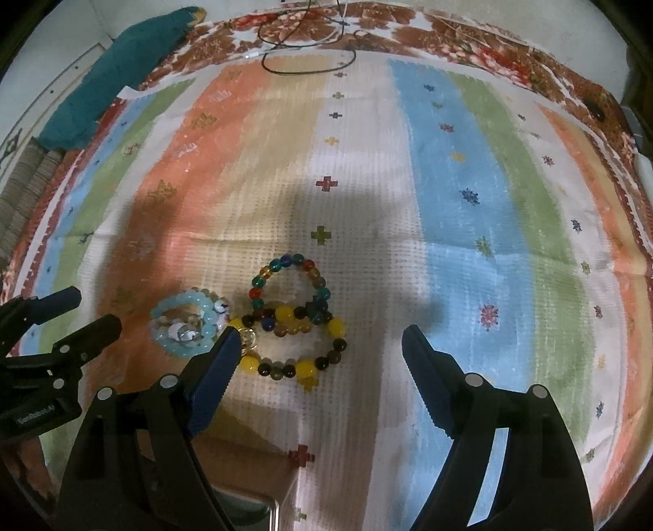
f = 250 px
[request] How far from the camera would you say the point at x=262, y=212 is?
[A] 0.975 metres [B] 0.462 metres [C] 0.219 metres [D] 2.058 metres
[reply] C
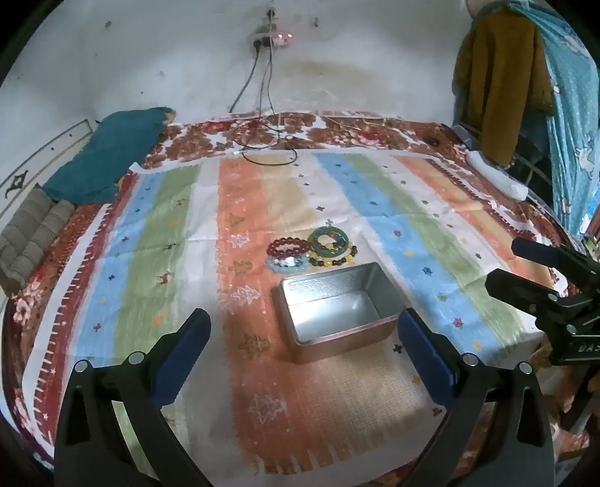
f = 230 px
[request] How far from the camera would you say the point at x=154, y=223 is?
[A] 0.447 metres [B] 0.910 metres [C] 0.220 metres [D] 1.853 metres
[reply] A
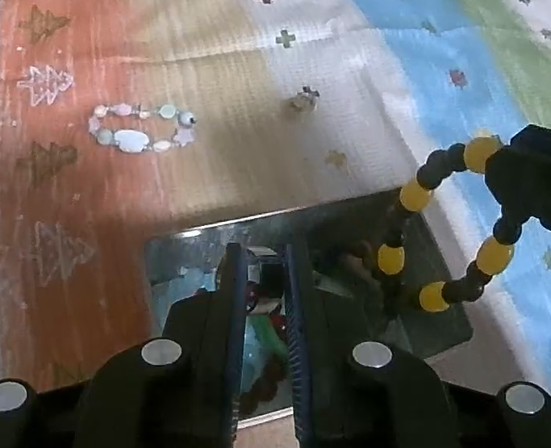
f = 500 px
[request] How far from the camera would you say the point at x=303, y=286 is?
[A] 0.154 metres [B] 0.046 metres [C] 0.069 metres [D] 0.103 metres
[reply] D
